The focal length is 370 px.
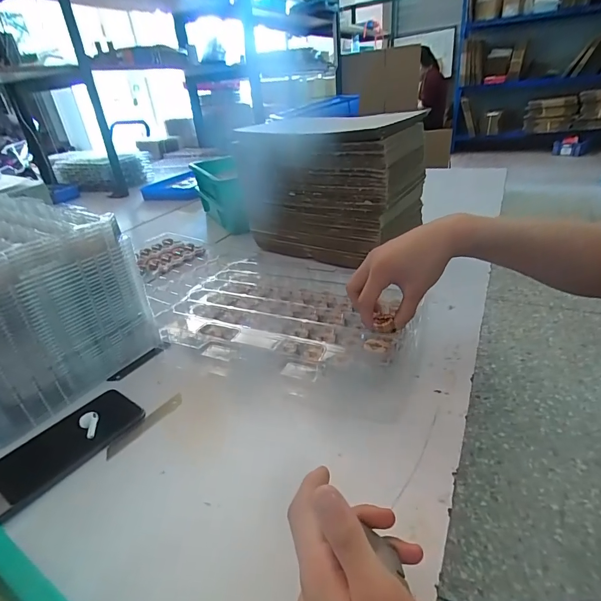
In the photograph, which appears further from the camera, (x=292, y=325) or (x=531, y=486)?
(x=531, y=486)

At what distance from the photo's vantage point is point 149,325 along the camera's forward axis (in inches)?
21.61

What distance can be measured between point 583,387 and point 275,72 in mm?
2460

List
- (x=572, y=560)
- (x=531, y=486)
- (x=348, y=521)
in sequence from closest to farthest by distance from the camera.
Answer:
1. (x=348, y=521)
2. (x=572, y=560)
3. (x=531, y=486)

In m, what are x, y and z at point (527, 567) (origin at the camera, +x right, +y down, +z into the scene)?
(0.543, 0.638, 0.886)

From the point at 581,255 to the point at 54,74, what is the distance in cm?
151.5

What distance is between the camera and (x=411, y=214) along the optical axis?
78.8 centimetres

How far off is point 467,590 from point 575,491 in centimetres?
45.4

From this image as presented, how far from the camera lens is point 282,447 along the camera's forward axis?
1.266 feet

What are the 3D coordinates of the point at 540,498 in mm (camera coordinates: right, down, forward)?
(670, 554, 1034)

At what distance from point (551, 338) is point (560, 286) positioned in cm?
140.2

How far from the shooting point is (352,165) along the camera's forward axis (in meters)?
0.61

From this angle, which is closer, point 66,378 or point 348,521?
point 348,521

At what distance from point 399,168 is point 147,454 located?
554mm

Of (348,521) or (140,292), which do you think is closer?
(348,521)

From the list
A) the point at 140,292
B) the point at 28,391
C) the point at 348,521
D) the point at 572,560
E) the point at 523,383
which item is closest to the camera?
the point at 348,521

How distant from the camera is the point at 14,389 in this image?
0.40m

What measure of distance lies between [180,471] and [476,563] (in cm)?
88.7

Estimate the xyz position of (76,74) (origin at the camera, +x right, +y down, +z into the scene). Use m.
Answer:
(-0.730, -0.735, 1.206)

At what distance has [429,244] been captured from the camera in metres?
0.38

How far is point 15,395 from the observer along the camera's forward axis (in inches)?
15.98

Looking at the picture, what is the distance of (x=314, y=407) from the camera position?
424 millimetres

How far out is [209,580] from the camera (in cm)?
28.0
